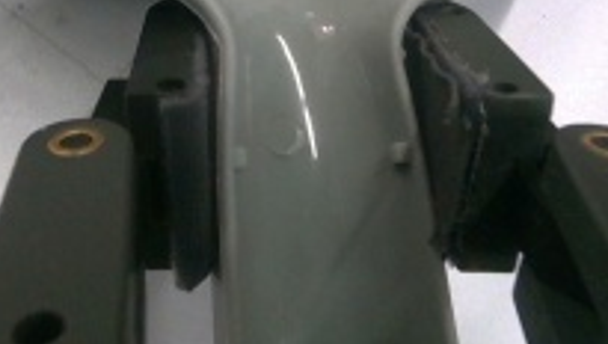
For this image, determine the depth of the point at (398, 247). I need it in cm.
The depth is 9.0 cm.
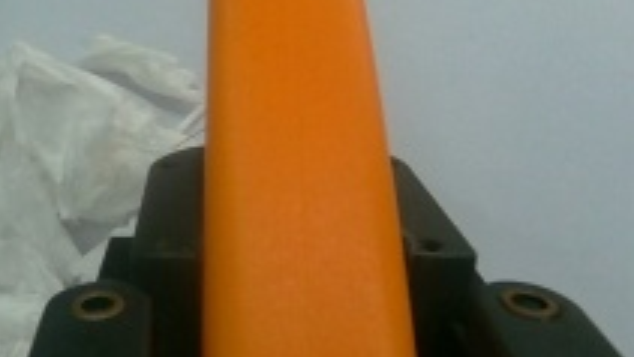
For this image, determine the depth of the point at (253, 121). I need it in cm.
The depth is 8.3 cm.
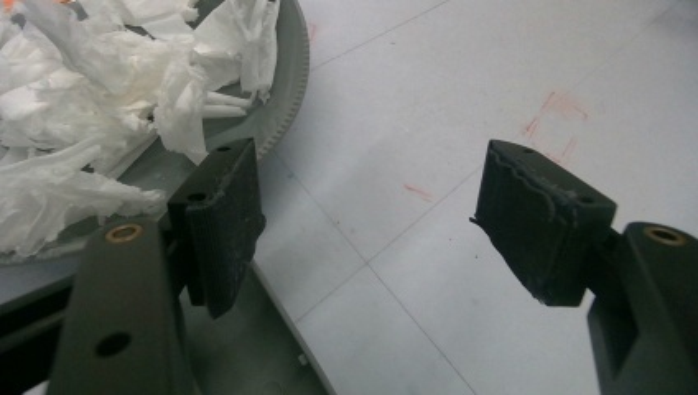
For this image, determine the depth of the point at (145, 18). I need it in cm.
The depth is 16.2 cm.
